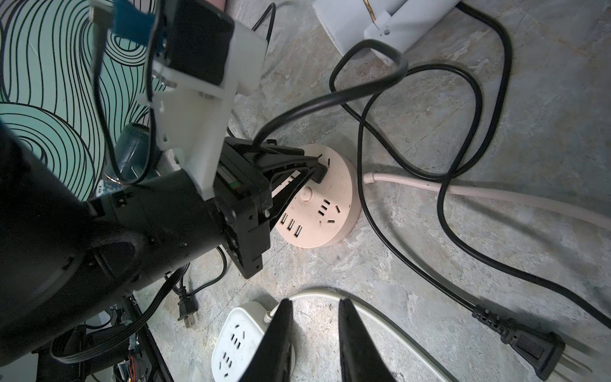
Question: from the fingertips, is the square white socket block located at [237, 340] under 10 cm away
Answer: No

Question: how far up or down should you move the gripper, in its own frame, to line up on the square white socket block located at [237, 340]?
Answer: Down: 17.6 cm

